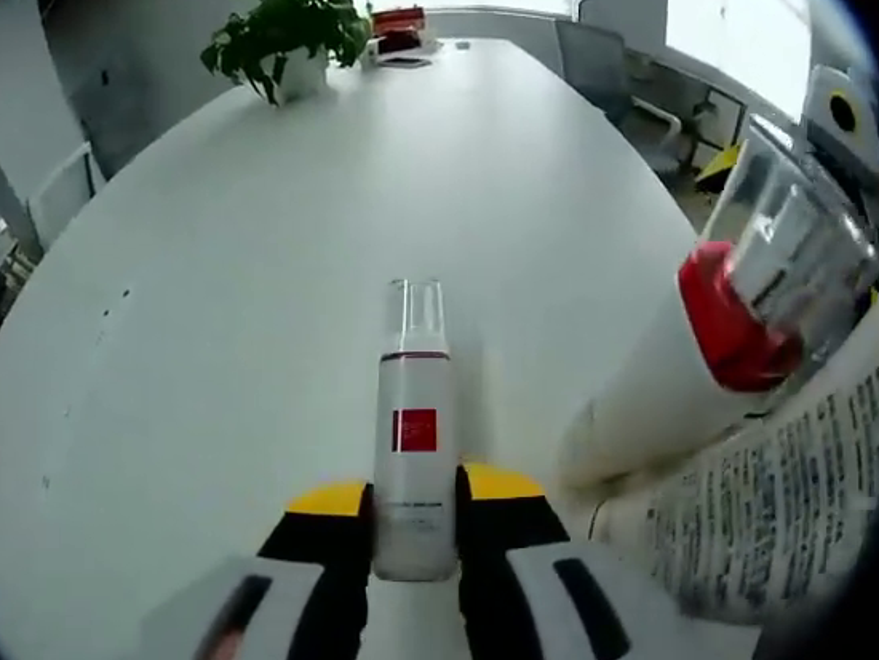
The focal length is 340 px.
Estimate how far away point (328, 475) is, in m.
0.163
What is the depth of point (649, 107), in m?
1.047
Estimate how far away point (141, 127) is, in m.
1.897
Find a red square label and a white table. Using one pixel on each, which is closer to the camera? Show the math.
Red square label: pixel (414, 446), depth ~ 10.3 cm
White table: pixel (280, 254), depth ~ 27.6 cm
Depths: 10.3 < 27.6
Closer: red square label
